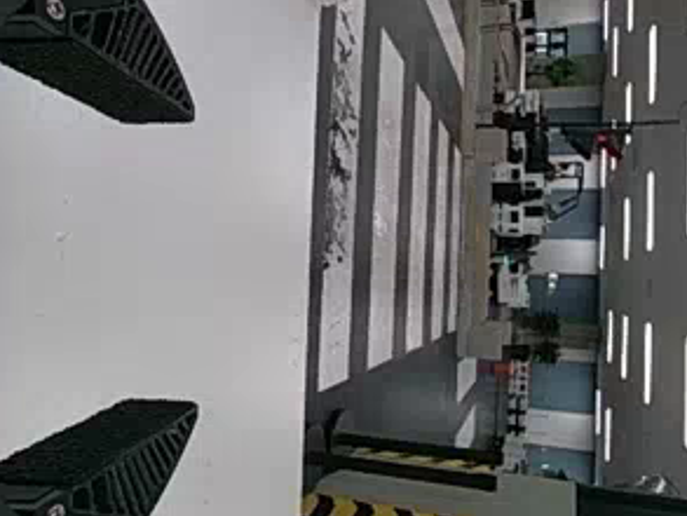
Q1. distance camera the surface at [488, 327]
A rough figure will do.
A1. That's 734 centimetres.

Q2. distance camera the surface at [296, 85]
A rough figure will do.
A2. That's 67 centimetres.

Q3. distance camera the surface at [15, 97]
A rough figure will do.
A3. That's 33 centimetres.

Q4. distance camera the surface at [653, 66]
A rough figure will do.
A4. That's 766 centimetres.

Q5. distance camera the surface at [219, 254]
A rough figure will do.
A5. That's 52 centimetres.

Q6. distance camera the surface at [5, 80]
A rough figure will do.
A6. That's 33 centimetres.

